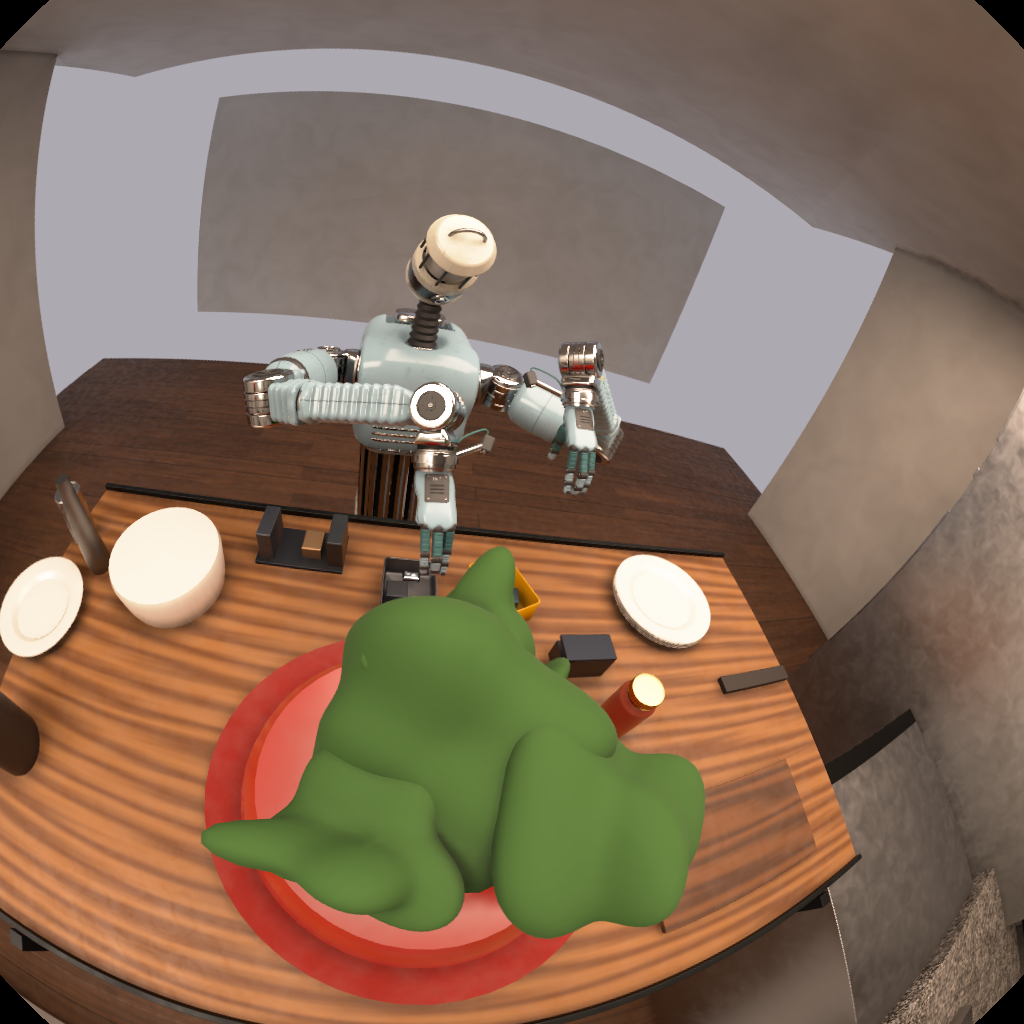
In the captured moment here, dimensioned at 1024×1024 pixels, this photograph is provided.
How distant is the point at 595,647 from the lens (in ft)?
2.29

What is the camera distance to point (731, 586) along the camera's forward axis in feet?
3.45

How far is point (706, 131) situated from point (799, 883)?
3.83 metres

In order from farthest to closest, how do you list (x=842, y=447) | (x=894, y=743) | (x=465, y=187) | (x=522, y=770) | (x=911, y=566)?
(x=465, y=187)
(x=842, y=447)
(x=911, y=566)
(x=894, y=743)
(x=522, y=770)

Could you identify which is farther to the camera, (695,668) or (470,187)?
(470,187)

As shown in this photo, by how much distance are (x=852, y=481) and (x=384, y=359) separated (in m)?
3.27

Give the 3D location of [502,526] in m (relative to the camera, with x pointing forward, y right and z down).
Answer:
(2.438, -0.056, 0.085)

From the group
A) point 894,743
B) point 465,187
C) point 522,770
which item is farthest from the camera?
point 465,187

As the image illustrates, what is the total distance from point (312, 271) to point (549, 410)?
4.68 m

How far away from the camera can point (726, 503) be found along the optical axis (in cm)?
352.5

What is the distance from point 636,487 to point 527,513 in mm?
1121

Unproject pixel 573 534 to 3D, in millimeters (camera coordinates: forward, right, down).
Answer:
(2563, 382, 140)

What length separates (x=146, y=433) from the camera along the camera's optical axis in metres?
2.10

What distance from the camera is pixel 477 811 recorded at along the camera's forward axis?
0.668 feet

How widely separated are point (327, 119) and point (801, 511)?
6.14 metres

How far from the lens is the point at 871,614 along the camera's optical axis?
1232 mm

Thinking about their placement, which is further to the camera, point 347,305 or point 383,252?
point 347,305

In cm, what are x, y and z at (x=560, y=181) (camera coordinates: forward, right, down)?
(367.7, 55.3, -376.7)

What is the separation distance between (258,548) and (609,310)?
206.24 inches

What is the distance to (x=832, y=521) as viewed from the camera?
257.6 cm

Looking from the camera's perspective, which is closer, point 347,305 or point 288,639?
point 288,639

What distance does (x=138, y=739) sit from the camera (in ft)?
1.24

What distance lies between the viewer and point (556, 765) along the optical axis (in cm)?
21.0
